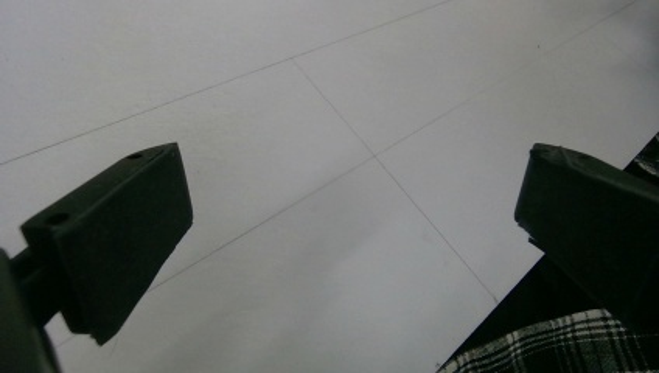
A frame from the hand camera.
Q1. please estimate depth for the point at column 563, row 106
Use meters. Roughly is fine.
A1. 0.27 m.

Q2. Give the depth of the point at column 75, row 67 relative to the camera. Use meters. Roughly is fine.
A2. 0.20 m.

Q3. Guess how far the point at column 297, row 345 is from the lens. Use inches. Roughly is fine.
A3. 6 in.

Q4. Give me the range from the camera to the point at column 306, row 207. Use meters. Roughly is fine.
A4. 0.19 m.

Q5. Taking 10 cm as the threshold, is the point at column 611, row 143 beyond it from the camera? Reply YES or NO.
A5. YES.

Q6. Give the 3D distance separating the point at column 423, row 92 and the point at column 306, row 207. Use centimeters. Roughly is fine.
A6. 13 cm.

